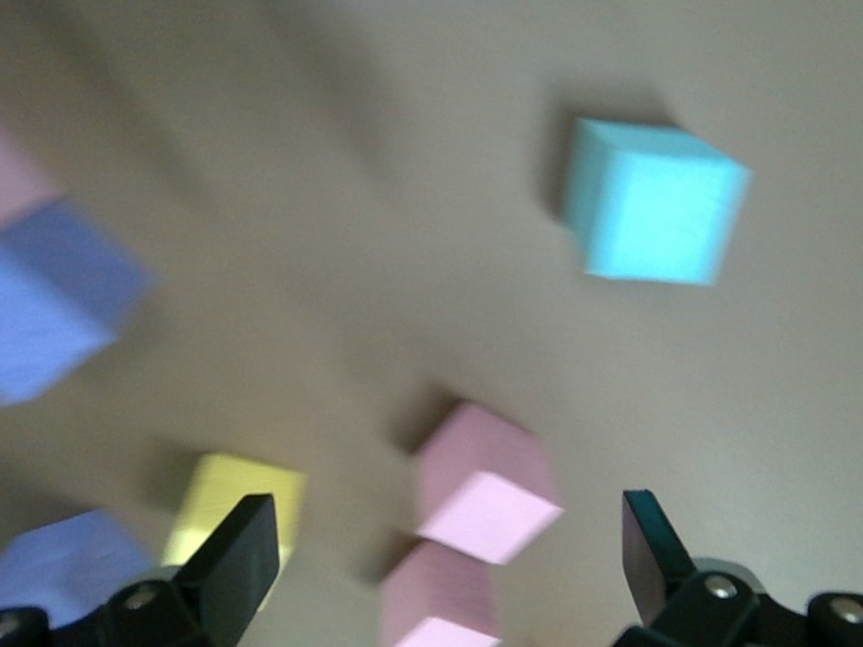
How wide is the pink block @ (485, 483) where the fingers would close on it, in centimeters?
10 cm.

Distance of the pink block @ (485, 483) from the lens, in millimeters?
330 mm.

